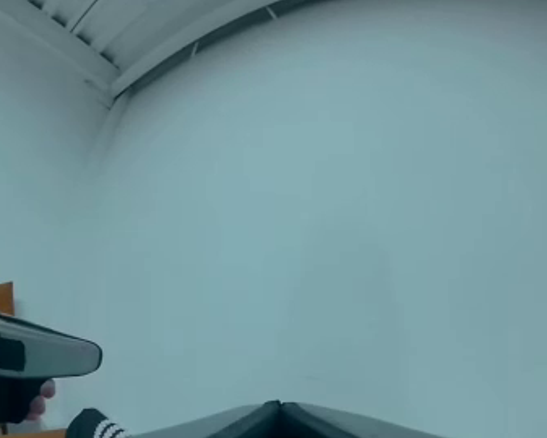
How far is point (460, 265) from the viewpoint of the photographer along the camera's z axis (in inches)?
17.85

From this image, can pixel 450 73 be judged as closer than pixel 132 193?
Yes

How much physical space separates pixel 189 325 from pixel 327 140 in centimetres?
70.9

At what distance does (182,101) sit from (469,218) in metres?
1.421

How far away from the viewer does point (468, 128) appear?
0.578 m

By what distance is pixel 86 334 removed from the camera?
933mm

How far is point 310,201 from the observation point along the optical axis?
684 mm

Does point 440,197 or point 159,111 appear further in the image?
point 159,111

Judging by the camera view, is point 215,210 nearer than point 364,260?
No

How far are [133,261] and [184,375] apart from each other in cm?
53.6

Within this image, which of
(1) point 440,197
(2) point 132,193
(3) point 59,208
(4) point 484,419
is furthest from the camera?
(3) point 59,208

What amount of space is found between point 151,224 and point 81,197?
958 mm

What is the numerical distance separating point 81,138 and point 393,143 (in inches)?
79.22

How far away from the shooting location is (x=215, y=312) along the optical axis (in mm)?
665

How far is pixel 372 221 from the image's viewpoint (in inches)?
23.03

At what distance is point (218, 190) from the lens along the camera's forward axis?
86.8 cm

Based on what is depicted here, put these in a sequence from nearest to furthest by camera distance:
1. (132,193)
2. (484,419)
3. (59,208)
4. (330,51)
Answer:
(484,419)
(330,51)
(132,193)
(59,208)

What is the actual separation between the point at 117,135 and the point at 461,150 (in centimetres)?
195.9

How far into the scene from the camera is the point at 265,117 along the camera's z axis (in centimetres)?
92.9

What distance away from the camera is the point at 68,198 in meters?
1.442

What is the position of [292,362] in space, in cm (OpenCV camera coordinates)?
(4.6, 33.6, 51.2)

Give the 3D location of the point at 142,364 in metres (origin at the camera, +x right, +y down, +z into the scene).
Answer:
(-0.478, 0.492, 0.710)

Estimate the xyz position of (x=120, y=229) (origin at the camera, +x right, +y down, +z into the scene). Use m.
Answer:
(-0.730, 0.024, 1.087)
